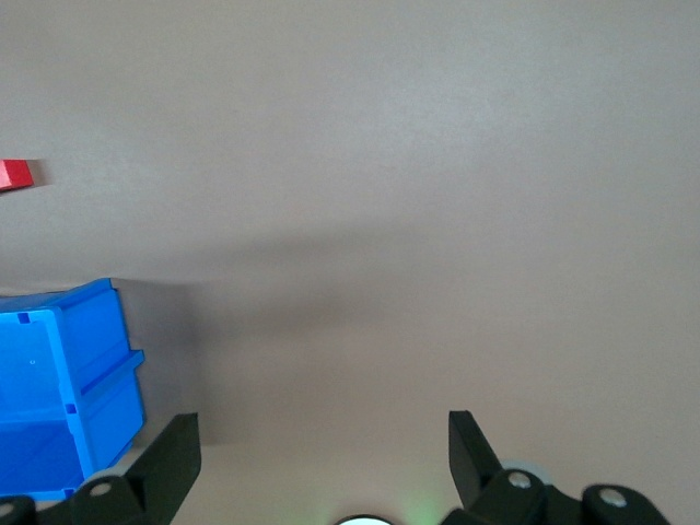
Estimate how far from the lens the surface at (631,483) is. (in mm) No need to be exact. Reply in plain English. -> In this image, the depth of the surface at (631,483) is roughly 646 mm.
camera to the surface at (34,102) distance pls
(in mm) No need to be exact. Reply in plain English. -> Seen from the camera, the surface at (34,102) lies at a depth of 565 mm.
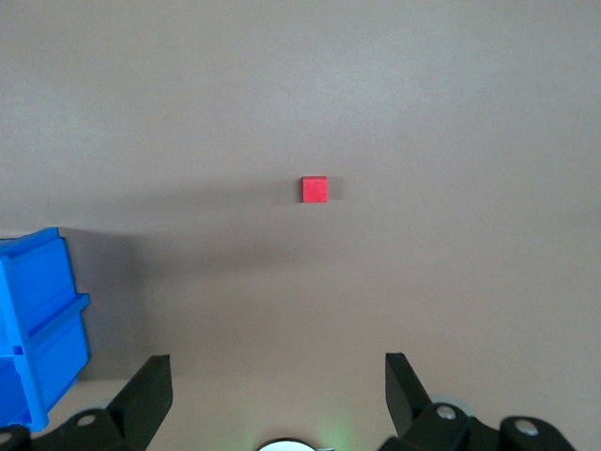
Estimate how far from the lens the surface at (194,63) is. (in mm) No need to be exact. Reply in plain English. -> In this image, the depth of the surface at (194,63) is roughly 512 mm.
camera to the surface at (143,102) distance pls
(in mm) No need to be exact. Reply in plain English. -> Seen from the camera, the surface at (143,102) lies at a depth of 525 mm.
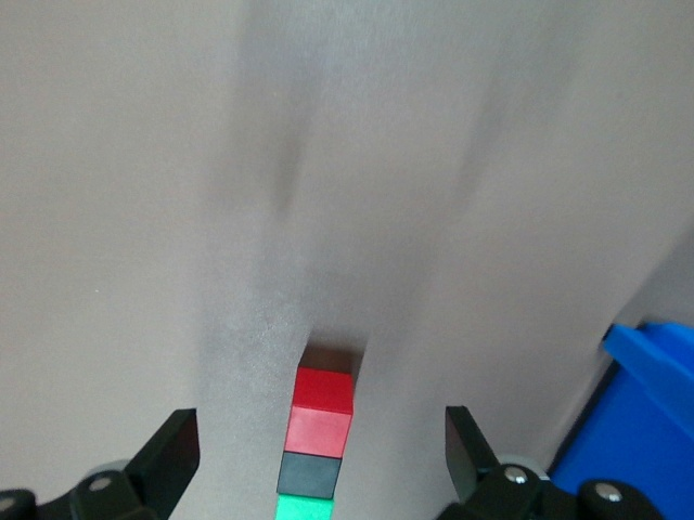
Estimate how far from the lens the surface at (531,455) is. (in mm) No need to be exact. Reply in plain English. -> In this image, the depth of the surface at (531,455) is roughly 292 mm.
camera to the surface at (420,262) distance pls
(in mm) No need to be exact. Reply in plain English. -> Seen from the camera, the surface at (420,262) lies at a depth of 240 mm.
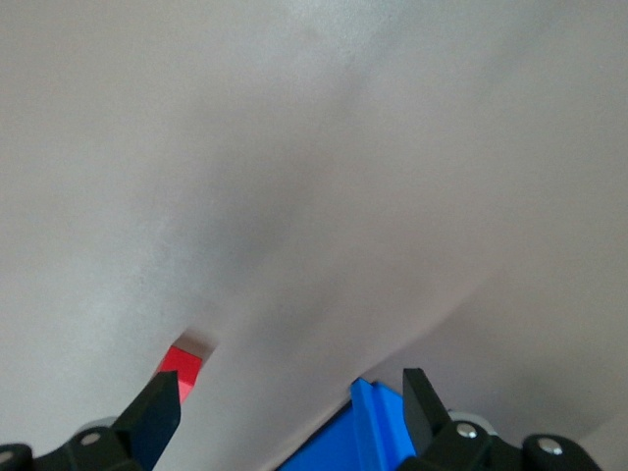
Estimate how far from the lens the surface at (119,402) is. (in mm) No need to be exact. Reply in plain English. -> In this image, the depth of the surface at (119,402) is roughly 401 mm.
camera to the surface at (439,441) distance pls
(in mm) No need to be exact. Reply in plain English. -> Seen from the camera, the surface at (439,441) lies at a depth of 101 mm.
